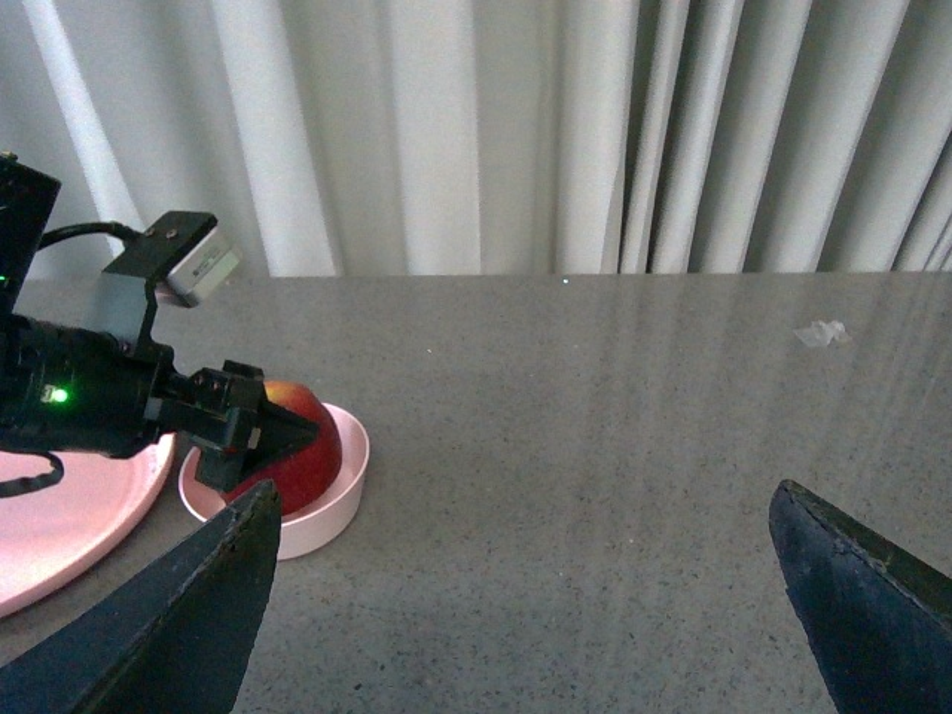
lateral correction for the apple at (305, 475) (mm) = 117 to the left
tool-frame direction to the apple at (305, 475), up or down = down
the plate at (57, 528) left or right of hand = left
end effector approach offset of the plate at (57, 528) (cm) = 21
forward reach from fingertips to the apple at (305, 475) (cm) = 21
